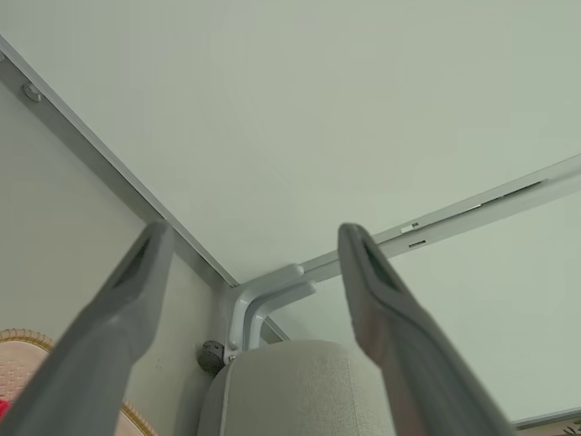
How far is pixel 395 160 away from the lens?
754 millimetres

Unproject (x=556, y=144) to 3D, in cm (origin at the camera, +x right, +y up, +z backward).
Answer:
(45.4, 12.6, -74.7)

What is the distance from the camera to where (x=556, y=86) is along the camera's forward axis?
2.213 feet

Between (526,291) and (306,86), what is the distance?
0.712 m

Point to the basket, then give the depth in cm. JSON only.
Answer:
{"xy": [8, 338], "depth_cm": 35.8}

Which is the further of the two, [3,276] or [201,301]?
[201,301]

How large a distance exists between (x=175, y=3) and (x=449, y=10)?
0.386m

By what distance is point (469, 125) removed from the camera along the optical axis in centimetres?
71.6

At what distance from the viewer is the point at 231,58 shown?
0.621m

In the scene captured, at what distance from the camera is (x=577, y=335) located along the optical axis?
3.606ft

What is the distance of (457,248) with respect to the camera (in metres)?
0.899

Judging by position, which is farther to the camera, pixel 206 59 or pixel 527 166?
pixel 527 166

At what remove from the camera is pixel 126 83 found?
637 mm

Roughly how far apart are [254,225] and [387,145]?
29.8cm

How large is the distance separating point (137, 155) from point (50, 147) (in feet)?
0.501

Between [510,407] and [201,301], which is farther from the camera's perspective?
[510,407]

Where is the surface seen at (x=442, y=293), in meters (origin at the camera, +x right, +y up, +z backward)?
(0.348, -0.174, -0.991)

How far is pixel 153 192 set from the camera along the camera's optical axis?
2.571ft
